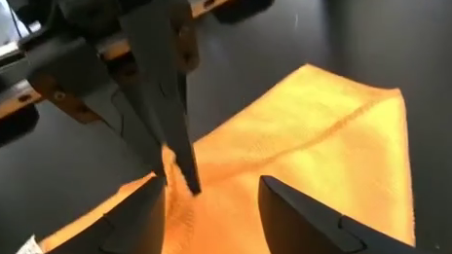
Question: Estimate the distance from the fingertips to the white tag at pixel [31, 245]. I need it in mm.
Answer: Roughly 167 millimetres

Question: Estimate the distance from the fingertips to the orange towel at pixel [317, 135]. I need it in mm.
Answer: Roughly 109 millimetres

